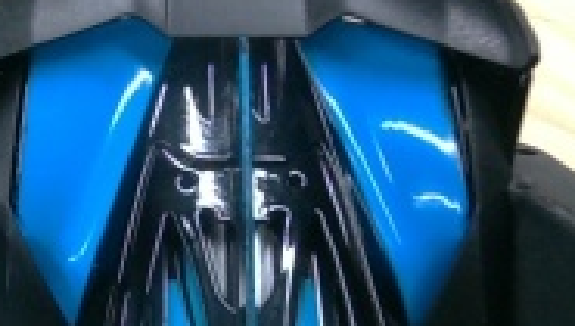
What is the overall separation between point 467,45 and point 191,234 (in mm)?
37

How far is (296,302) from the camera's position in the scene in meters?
0.078

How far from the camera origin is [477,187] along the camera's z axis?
3.15 inches

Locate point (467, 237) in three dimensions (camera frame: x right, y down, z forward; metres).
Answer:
(0.019, 0.008, 0.079)

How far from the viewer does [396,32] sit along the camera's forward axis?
3.08 inches

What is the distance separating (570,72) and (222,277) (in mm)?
174

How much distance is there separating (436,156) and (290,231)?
1.8 centimetres

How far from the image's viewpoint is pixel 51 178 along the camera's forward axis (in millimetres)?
74

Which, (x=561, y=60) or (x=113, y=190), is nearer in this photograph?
(x=113, y=190)

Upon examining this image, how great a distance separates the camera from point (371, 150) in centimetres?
7.8

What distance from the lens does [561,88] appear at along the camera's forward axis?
21.6cm

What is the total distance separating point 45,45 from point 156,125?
1.6 centimetres

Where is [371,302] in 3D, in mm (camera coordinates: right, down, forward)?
(9, 15, 78)

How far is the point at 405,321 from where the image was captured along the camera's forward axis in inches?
3.07

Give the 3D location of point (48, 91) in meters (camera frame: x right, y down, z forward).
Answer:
(-0.028, -0.008, 0.075)

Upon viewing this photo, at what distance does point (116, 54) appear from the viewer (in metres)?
0.076

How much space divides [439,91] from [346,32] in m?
0.012

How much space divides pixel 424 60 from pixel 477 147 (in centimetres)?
1.1

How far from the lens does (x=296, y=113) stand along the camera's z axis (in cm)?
7.8

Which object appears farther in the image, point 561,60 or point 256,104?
point 561,60

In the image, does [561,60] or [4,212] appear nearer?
[4,212]
